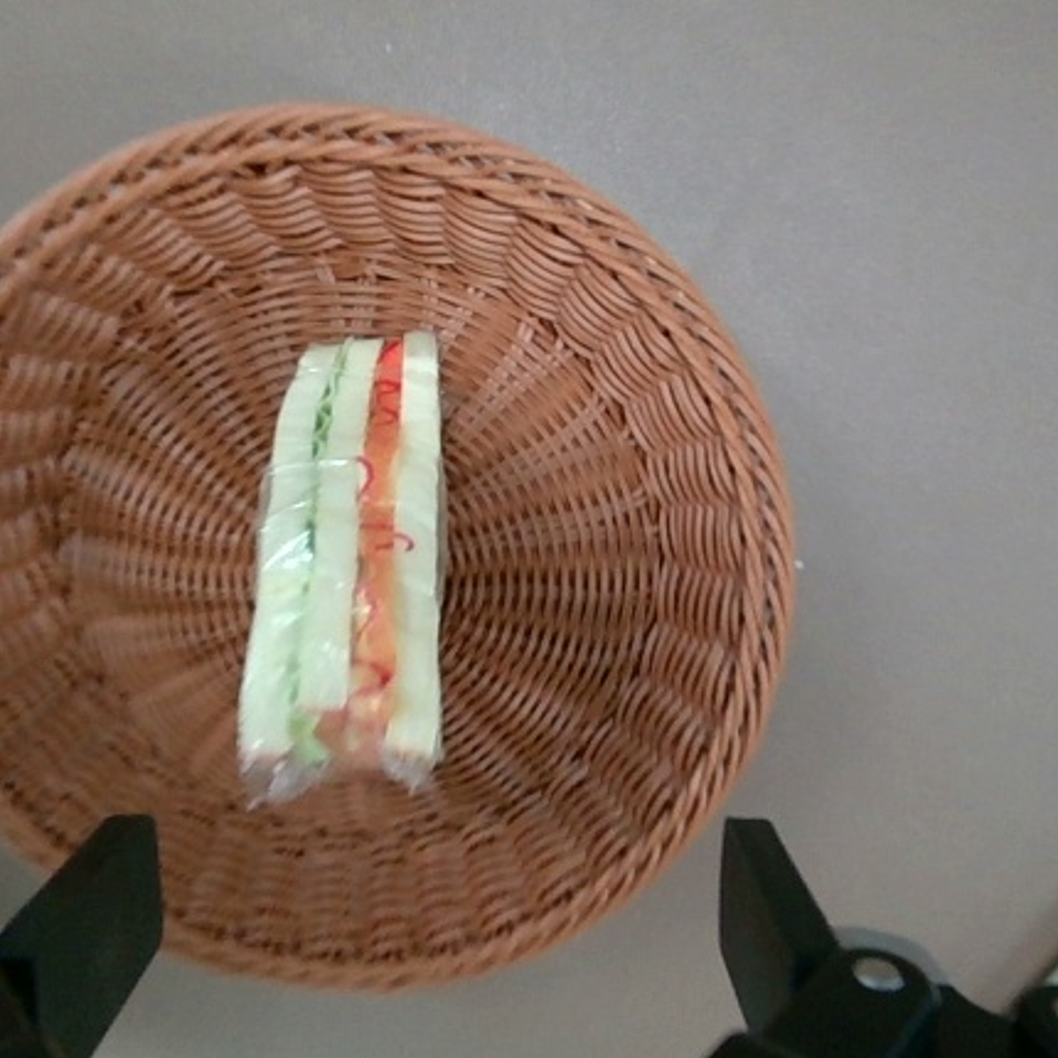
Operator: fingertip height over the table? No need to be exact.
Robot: 20 cm
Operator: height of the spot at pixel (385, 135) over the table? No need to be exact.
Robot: 5 cm
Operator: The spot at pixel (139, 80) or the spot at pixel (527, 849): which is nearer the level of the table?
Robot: the spot at pixel (139, 80)
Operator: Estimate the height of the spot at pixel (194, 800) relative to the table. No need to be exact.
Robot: 2 cm
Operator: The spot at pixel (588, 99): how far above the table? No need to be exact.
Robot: 0 cm
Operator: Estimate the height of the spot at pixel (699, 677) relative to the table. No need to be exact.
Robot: 4 cm
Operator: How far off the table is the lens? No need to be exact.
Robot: 34 cm
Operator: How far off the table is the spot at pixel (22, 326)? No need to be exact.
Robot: 4 cm
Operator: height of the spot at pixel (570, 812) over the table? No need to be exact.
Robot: 3 cm
